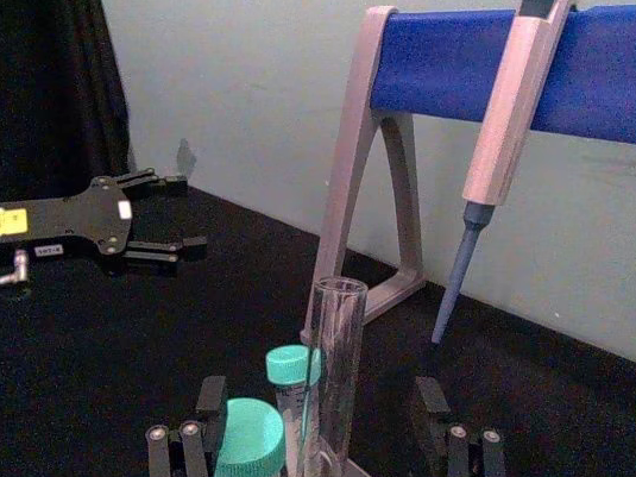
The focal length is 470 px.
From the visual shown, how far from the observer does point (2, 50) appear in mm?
804

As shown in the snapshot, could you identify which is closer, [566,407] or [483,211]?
[483,211]

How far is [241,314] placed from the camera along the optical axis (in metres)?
0.46

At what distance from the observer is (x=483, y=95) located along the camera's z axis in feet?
0.99

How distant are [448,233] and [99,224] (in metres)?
0.34

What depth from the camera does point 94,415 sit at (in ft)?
1.10

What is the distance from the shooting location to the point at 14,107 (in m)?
0.84

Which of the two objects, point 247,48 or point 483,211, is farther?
point 247,48

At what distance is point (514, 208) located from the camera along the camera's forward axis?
439 millimetres

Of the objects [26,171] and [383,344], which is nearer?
[383,344]

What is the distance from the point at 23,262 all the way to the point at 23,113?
69.3cm

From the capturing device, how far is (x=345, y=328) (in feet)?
0.50

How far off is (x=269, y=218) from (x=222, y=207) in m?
0.09

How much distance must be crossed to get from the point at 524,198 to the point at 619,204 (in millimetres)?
74

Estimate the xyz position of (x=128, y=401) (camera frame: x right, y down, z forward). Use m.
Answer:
(-0.145, 0.125, 0.349)

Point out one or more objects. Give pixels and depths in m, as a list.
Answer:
- tube [332,362]: 0.154 m

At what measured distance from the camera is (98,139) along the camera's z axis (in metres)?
0.91

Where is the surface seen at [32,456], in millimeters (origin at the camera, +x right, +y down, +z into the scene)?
(-191, 146, 302)
